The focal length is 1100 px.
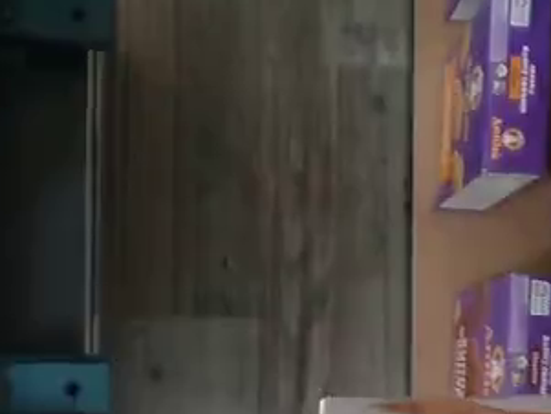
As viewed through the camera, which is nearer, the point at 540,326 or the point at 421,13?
the point at 540,326

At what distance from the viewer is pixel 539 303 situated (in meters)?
0.773

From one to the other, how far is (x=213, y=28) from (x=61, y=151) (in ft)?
1.253

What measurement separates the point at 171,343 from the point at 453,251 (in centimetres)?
27.5

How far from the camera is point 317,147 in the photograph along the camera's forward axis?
1.064 m

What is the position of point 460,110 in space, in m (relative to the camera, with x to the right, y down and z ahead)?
(0.151, -0.079, 0.899)

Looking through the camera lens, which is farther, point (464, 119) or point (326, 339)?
point (326, 339)

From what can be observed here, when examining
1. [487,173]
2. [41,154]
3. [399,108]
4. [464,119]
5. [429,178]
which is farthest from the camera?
[399,108]

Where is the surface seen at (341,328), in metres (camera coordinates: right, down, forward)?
(0.062, 0.115, 1.038)

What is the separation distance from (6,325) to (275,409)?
373 mm

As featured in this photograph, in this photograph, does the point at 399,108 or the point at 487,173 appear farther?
the point at 399,108

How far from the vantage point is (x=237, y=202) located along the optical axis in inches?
41.41

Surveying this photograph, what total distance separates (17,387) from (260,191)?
1.399ft

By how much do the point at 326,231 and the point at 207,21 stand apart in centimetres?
23.2

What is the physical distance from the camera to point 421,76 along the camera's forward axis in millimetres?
1007

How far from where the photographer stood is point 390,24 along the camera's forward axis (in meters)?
1.085

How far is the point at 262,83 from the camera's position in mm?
1071

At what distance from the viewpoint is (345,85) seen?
1.074 metres

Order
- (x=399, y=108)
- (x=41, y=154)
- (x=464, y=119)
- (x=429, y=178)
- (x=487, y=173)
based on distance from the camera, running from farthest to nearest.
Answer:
(x=399, y=108) > (x=429, y=178) > (x=464, y=119) > (x=487, y=173) > (x=41, y=154)

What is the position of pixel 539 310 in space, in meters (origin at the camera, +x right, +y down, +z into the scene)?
(0.188, 0.073, 0.772)

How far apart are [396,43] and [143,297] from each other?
34.6cm

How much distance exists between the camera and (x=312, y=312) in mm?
1039

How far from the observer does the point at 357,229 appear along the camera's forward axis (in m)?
1.053
